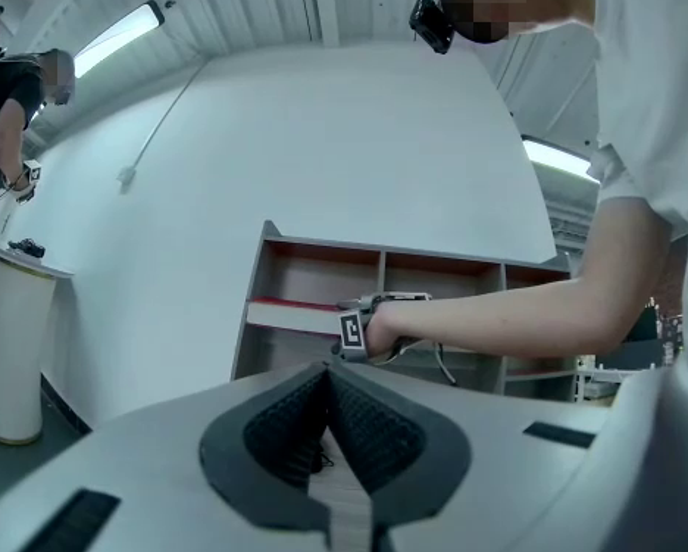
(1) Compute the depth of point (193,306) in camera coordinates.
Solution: Around 0.661 metres.
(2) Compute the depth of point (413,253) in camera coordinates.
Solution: Around 0.521 metres.
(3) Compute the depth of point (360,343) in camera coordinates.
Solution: Around 0.290 metres.
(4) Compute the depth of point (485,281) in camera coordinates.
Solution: Around 0.579 metres.
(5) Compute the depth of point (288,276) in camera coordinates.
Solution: Around 0.656 metres.
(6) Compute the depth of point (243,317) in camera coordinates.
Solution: Around 0.490 metres.
